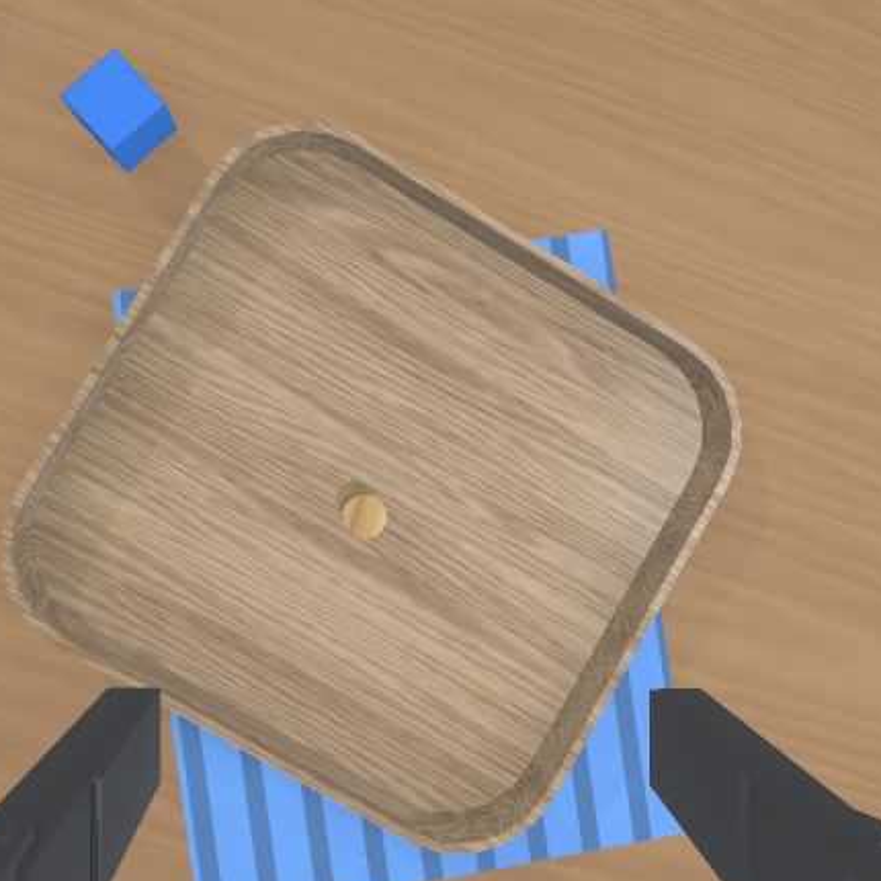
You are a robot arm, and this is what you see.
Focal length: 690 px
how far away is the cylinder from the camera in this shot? approx. 12.4 inches
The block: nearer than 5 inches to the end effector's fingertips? no
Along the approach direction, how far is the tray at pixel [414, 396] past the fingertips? approx. 9.1 inches
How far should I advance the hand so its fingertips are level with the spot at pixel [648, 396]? approx. 9.5 inches
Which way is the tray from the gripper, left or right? right
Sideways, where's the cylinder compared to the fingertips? 0.3 inches to the left
